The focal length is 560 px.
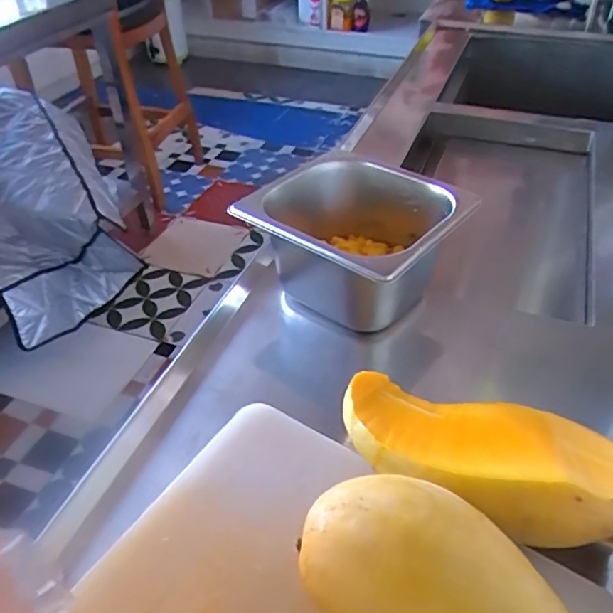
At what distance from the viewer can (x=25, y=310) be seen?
143.8 centimetres

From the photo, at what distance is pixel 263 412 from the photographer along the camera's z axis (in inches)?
17.74

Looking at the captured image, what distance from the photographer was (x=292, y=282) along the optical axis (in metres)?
0.545

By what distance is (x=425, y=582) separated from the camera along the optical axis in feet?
0.865

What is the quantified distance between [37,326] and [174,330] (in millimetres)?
437

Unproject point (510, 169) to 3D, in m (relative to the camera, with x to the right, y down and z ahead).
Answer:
(0.339, -0.227, 0.922)

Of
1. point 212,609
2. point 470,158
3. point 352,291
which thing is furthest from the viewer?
point 470,158

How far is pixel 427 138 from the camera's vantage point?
990mm

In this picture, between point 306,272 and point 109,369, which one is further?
point 109,369

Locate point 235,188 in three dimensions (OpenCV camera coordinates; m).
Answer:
(-0.320, -0.532, 2.538)

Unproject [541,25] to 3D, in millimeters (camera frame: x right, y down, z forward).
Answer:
(557, -665, 1312)

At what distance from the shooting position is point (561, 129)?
0.877 meters

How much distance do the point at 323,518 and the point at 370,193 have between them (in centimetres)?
36.9

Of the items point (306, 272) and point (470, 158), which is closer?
point (306, 272)

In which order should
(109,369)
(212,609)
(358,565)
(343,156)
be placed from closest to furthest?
(358,565), (212,609), (343,156), (109,369)

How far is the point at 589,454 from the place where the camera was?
0.353 m

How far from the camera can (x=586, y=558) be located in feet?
1.246

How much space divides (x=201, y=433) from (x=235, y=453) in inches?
1.86

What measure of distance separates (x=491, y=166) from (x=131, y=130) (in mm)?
1582

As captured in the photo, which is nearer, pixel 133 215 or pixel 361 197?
pixel 361 197

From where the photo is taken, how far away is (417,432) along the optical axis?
381mm

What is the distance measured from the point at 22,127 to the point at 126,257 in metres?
0.483

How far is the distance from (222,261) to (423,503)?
1.919 metres
